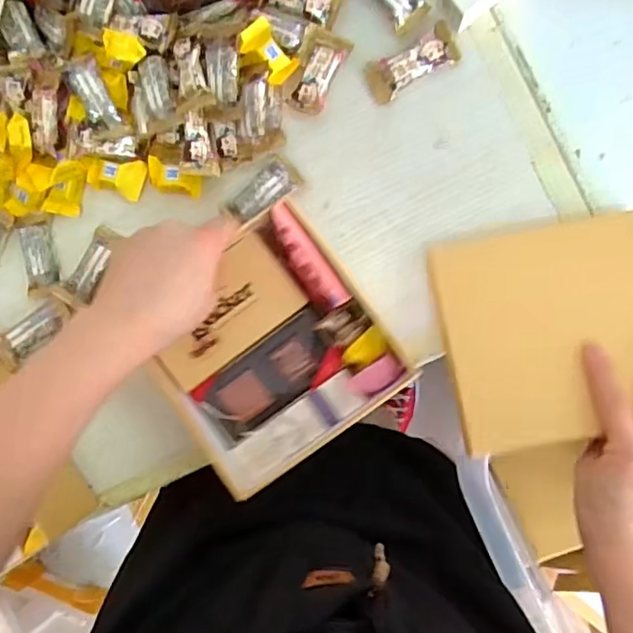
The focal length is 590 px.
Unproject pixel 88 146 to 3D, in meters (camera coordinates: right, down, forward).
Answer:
(-0.197, -0.147, 0.506)

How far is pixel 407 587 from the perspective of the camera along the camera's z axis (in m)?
0.442

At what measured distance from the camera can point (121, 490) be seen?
549 mm

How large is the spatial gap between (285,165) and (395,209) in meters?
0.103

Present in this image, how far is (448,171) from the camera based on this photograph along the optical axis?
1.660ft

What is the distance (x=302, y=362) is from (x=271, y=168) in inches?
6.79

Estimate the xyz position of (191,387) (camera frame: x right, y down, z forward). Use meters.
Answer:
(-0.099, 0.057, 0.464)

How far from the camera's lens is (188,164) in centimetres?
50.8

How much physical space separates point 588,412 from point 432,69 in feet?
1.001

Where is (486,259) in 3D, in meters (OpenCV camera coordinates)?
(0.143, -0.048, 0.492)

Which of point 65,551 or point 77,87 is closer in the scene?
point 77,87

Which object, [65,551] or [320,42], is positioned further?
[65,551]

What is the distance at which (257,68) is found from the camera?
0.486 metres

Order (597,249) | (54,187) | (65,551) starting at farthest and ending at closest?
1. (65,551)
2. (54,187)
3. (597,249)

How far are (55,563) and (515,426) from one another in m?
1.284

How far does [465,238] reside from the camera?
50.2cm

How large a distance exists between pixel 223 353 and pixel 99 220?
18.1cm

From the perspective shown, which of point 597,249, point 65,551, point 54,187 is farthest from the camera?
point 65,551

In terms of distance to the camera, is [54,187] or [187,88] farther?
[54,187]

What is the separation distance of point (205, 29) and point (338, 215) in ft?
0.619

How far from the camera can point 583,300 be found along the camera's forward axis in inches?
18.12

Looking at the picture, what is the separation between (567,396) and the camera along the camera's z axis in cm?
43.1

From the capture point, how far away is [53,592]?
4.344 feet
